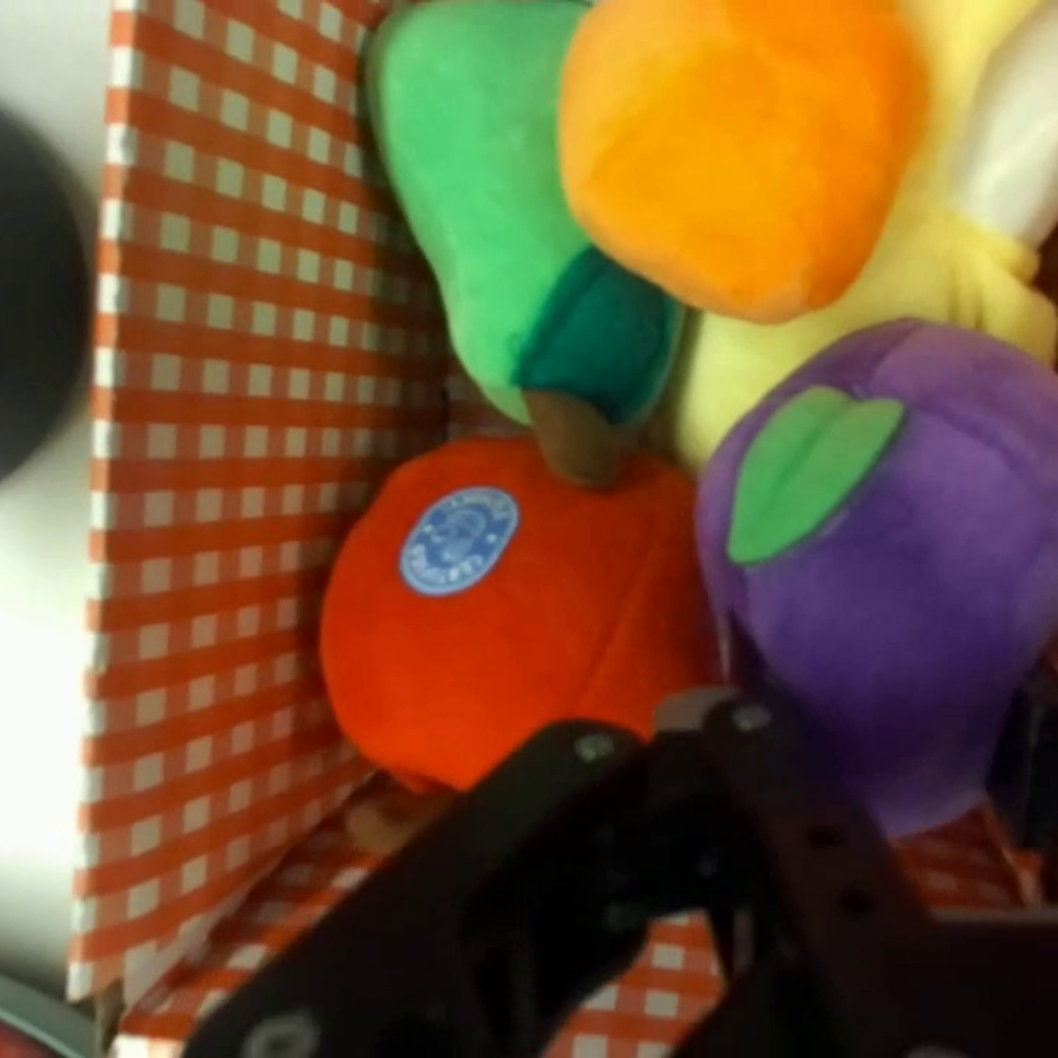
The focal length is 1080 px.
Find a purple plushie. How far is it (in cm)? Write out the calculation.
Location: (905, 475)
Edge pixels: (792, 374), (1026, 674)
Size in the image = sqrt((1026 - 792)**2 + (674 - 374)**2) = 380 px
True size ~ 5.2 cm
Distance from the camera = focal length * true size / size in the image = 1080 * 5.2 / 380 = 14.8 cm
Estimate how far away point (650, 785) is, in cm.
12.1
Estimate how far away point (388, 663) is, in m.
0.181
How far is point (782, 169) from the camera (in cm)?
14.4
